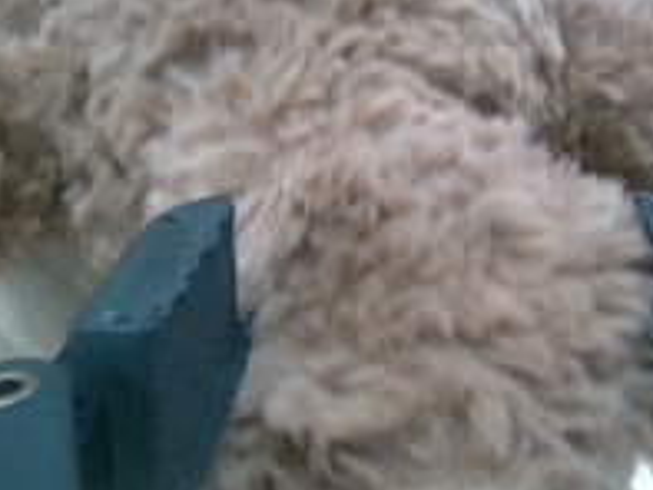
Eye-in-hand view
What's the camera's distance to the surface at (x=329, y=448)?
8 cm, roughly.

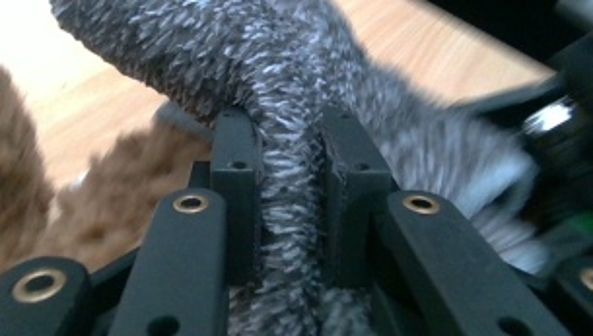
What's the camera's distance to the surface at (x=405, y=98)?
13 cm, roughly.

